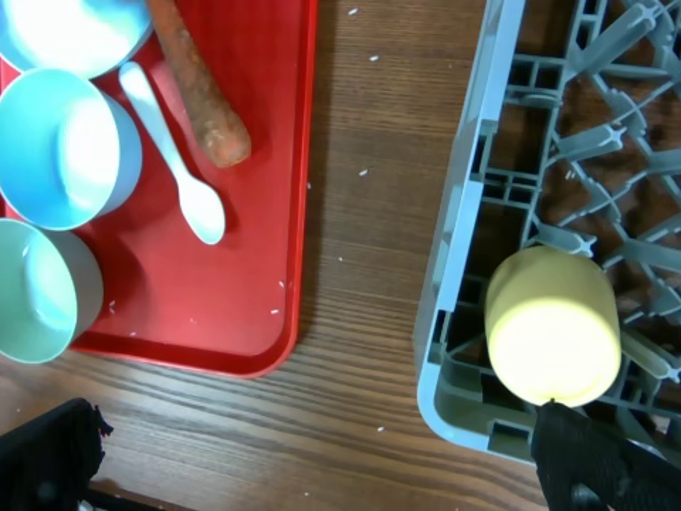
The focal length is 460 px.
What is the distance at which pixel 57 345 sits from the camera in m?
0.363

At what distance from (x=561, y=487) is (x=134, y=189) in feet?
1.193

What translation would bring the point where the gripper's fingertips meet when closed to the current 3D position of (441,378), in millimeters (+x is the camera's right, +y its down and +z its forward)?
(65, 38, 181)

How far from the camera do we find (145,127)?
0.358 meters

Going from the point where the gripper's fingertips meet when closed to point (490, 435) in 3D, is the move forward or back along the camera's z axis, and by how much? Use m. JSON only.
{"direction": "forward", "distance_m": 0.151}

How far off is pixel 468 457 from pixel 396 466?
5.5cm

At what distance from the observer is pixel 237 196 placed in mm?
353

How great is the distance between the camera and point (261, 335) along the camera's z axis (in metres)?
0.365

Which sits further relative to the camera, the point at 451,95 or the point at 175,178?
the point at 175,178

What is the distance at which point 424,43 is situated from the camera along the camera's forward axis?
0.316m

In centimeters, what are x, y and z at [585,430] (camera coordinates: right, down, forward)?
(4.2, 3.0, 8.1)

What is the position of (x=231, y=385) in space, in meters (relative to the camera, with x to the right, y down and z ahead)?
(-0.091, 0.108, 0.378)

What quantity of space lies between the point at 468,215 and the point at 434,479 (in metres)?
0.230

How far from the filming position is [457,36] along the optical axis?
1.021 ft

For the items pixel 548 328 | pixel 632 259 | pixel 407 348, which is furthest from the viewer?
pixel 407 348

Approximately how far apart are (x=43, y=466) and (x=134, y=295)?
0.332m

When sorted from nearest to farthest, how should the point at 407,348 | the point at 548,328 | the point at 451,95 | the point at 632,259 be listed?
the point at 548,328 → the point at 632,259 → the point at 451,95 → the point at 407,348

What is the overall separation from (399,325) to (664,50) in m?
0.235

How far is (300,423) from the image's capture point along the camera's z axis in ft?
1.218

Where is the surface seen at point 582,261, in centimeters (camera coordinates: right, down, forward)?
(13.0, 0.3, 25.4)

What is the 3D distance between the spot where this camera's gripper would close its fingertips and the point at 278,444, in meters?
0.311

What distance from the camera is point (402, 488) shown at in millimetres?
362

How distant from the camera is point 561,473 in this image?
0.288 ft

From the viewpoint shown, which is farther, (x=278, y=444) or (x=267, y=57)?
(x=278, y=444)

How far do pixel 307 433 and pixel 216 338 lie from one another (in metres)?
0.107

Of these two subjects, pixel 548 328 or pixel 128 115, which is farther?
pixel 128 115

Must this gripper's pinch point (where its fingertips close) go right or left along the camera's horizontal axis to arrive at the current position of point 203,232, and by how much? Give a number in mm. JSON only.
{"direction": "left", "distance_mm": 101}
